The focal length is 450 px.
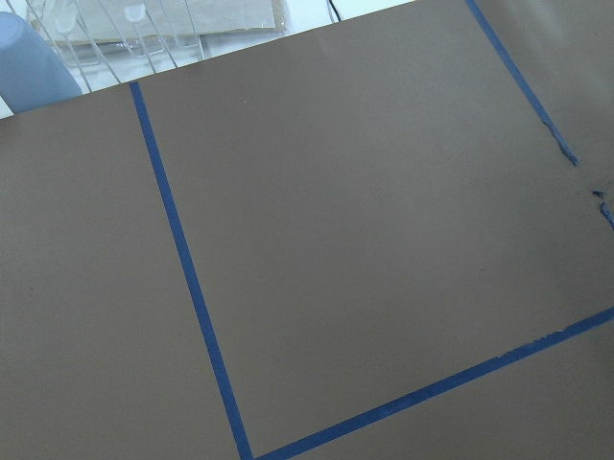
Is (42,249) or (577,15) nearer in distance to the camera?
(42,249)

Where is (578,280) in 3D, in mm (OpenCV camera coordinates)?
(257, 45, 422)

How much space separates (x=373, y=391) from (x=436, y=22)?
1.365 ft

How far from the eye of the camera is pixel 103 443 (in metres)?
0.366

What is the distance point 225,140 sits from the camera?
46.2cm

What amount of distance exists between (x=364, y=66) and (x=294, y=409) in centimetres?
36.4

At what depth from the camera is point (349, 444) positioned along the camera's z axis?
371 mm

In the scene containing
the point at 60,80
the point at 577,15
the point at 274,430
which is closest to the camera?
the point at 274,430

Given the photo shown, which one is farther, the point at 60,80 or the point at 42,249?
the point at 60,80

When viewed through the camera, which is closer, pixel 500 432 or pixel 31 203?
pixel 500 432

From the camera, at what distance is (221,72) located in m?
0.490

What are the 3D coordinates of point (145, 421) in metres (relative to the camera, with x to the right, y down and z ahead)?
(-0.136, 0.158, 0.373)

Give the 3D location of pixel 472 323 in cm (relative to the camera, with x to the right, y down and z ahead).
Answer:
(15.0, 8.3, 40.7)

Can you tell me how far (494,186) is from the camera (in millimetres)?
453

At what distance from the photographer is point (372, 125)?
1.551 ft

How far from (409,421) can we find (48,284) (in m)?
0.344

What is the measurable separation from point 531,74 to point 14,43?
21.05 inches

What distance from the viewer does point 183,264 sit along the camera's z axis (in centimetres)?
41.8

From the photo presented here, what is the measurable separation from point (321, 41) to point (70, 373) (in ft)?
1.386

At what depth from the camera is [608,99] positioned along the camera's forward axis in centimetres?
49.1

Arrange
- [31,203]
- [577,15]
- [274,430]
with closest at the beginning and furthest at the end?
[274,430], [31,203], [577,15]

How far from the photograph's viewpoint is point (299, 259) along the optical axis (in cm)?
42.3

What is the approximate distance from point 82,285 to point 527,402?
0.409 metres
